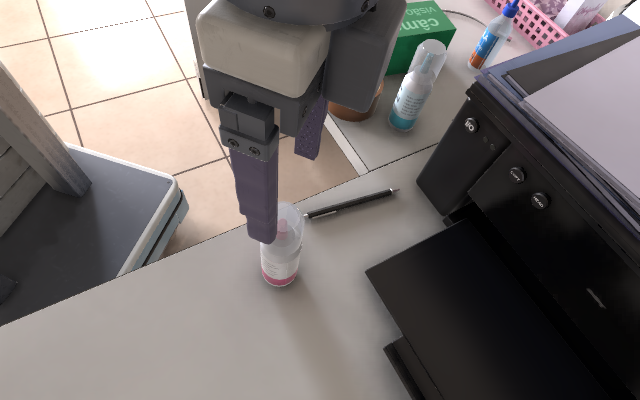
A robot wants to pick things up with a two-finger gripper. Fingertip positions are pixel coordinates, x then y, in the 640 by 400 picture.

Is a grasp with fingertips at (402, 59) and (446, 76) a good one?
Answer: Yes

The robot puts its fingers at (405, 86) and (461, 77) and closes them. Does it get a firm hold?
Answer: No

